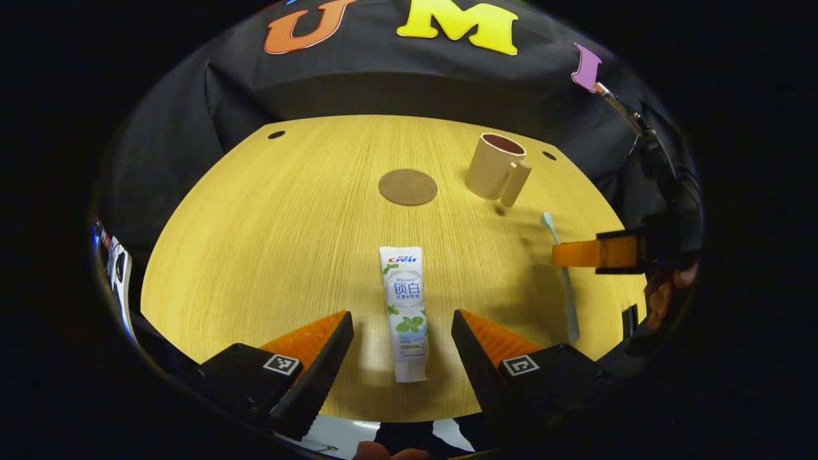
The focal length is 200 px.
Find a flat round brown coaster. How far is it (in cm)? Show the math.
Location: (408, 186)
Endpoints: (378, 187), (438, 187)
Size in pixels = 438 - 378 = 60 px
True size ≈ 9.4 cm
Distance from the camera = focal length * true size / size in pixels = 200 * 9.4 / 60 = 31.3 cm
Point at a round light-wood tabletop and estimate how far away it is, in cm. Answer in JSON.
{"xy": [255, 255], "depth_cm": 20.9}
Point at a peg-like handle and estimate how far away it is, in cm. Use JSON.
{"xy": [516, 184], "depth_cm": 23.6}
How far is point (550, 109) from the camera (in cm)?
41.8
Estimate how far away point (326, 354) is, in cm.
8.7
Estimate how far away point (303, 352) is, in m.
0.082
